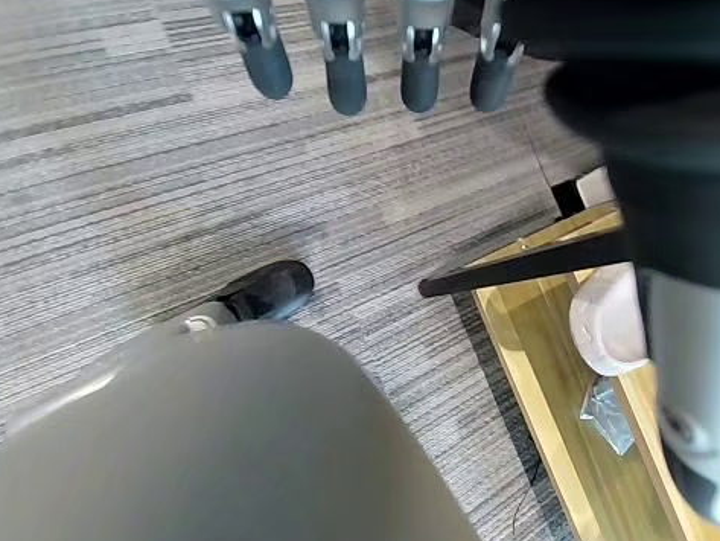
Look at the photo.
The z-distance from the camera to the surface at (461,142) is sixty-nine centimetres.
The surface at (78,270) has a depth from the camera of fifty-three centimetres.
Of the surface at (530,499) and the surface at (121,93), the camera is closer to the surface at (121,93).
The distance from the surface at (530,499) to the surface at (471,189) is forty-four centimetres.
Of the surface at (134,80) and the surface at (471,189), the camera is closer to the surface at (134,80).
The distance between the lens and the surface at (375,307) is sixty-two centimetres.
